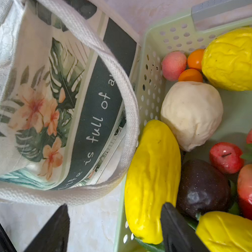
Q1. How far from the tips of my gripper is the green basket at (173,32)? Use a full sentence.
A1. The separation between the fingertips and the green basket at (173,32) measures 8.9 inches.

